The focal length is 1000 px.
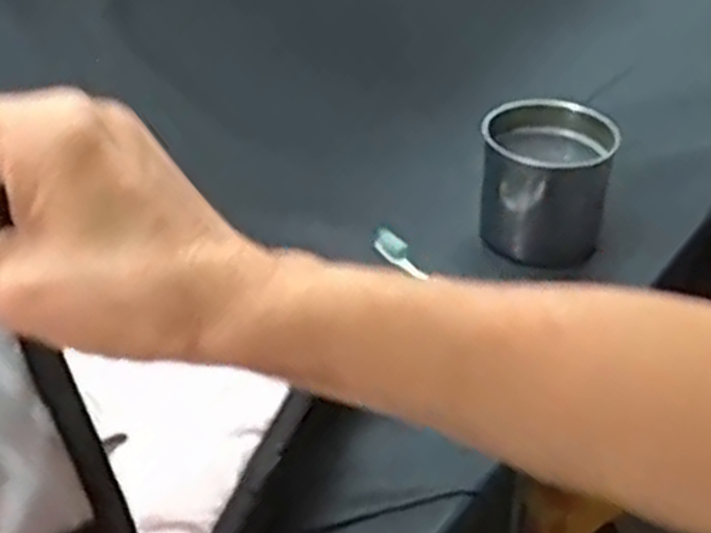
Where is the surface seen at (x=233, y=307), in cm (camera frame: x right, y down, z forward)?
(-3.7, 1.3, 31.6)

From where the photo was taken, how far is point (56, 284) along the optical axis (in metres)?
0.30

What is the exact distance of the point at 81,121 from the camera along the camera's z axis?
30.5cm

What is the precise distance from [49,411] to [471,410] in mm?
137

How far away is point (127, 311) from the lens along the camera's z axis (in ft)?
1.00

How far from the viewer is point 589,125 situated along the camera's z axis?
765 mm

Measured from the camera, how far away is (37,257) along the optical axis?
12.00 inches

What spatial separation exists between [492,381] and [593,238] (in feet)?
1.57

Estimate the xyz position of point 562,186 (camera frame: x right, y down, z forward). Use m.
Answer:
(0.153, -0.059, 0.730)

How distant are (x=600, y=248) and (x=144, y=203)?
0.54 metres

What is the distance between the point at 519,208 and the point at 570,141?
0.247ft

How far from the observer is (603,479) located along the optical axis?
331 mm

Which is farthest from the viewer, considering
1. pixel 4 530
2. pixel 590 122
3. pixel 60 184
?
pixel 590 122

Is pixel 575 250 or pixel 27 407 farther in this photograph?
pixel 575 250

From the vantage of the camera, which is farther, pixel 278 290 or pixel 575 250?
pixel 575 250

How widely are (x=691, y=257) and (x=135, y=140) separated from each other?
3.389 feet

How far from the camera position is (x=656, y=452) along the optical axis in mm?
324

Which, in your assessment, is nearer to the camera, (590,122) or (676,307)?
(676,307)

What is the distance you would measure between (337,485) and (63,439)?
0.24 m

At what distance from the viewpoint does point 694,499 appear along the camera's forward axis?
324 mm

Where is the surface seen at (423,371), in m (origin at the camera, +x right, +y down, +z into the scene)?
(0.022, 0.035, 0.327)

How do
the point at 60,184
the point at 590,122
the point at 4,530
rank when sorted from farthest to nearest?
the point at 590,122, the point at 4,530, the point at 60,184

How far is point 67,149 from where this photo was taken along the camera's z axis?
0.30m
